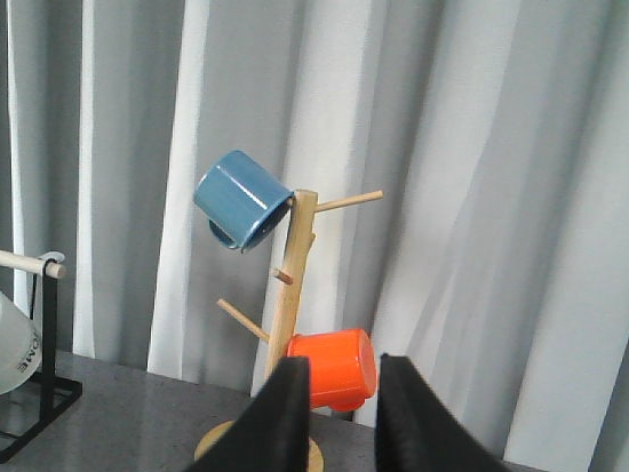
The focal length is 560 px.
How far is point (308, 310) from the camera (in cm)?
65.2
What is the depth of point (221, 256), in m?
0.686
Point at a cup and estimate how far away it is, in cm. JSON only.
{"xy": [244, 200], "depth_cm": 49.8}
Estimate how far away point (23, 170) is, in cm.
65.8
